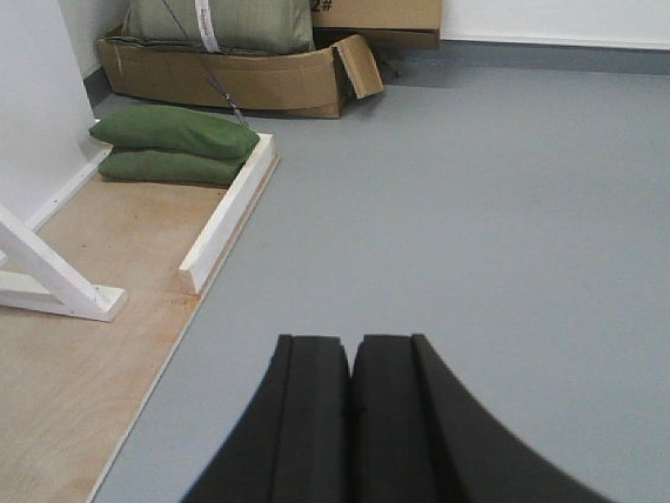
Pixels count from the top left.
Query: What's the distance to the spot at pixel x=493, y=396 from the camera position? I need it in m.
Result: 1.16 m
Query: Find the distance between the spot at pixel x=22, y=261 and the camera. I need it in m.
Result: 1.27 m
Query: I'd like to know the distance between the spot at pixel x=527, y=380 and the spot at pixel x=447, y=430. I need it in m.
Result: 1.17 m
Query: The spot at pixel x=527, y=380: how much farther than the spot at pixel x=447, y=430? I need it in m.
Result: 1.09 m
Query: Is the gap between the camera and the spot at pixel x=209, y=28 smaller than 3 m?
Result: yes
